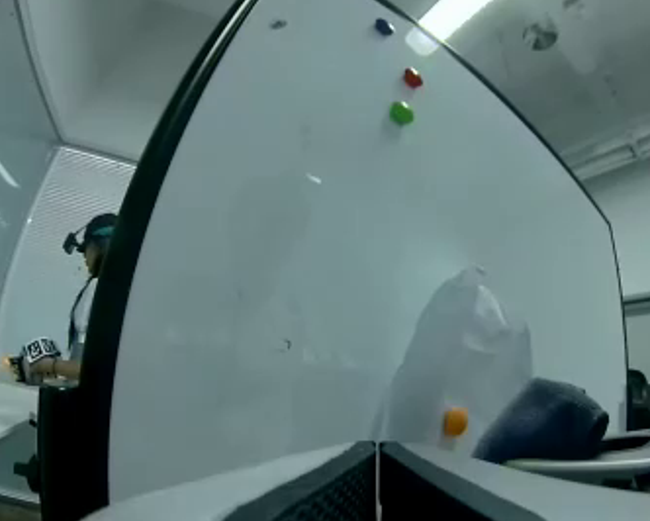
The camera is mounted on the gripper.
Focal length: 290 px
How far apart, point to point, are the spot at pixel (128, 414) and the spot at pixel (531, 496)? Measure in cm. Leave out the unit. 19.9
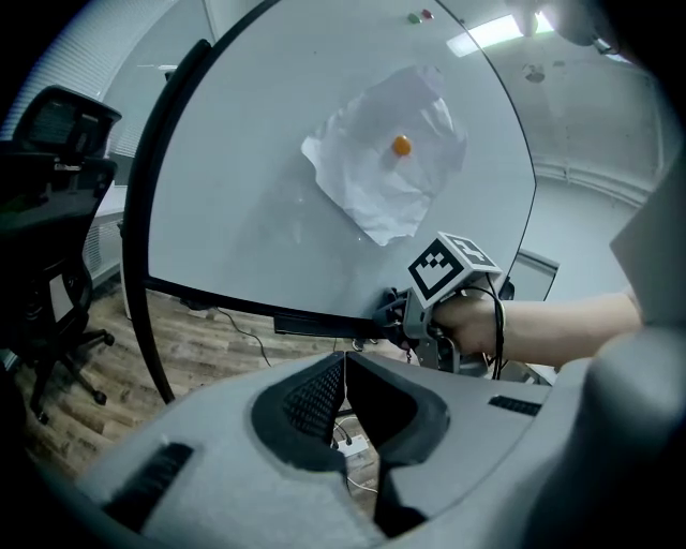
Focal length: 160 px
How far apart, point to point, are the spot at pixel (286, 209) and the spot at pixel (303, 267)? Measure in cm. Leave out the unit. 8.1
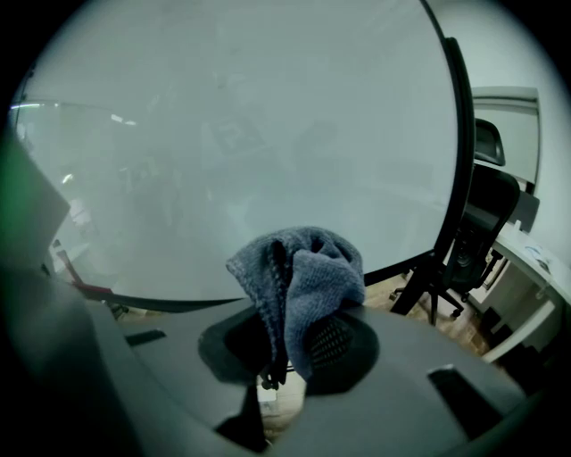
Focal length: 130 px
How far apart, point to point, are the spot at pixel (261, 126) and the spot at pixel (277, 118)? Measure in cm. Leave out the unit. 2.9
